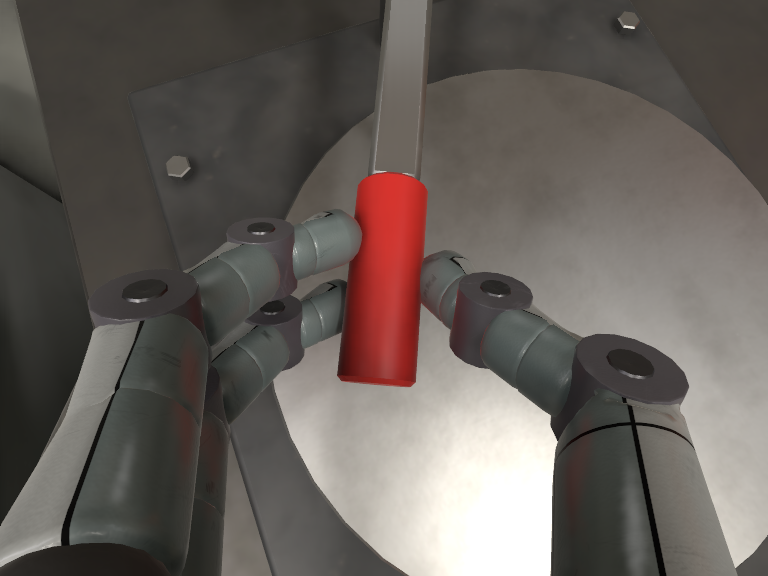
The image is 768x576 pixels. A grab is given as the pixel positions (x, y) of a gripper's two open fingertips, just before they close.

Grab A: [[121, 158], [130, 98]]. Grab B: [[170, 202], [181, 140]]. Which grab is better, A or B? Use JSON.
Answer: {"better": "B", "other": "misses"}

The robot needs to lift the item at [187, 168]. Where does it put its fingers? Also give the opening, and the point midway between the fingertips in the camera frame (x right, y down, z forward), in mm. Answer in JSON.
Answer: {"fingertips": [[155, 189], [207, 153]], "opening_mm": 38, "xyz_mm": [-124, -72, 259]}

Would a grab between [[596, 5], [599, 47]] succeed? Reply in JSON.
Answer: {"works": false, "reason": "misses"}

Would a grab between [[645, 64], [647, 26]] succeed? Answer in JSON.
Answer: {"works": false, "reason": "misses"}

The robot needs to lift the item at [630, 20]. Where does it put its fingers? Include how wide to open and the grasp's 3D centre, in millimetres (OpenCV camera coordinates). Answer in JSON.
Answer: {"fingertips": [[602, 13], [647, 39]], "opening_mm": 37, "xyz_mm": [171, -186, 299]}

